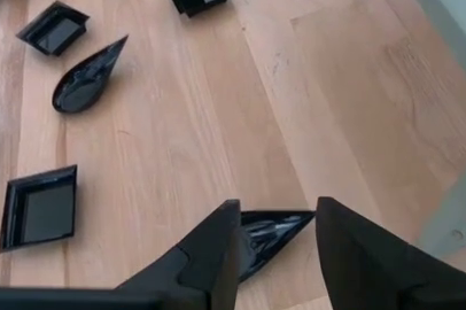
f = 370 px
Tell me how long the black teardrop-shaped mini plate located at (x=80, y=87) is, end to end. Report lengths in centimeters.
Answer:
8.9 cm
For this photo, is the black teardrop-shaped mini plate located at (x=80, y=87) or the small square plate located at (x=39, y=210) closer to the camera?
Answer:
the small square plate
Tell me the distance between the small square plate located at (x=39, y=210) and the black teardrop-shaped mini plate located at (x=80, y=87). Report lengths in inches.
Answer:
4.7 in
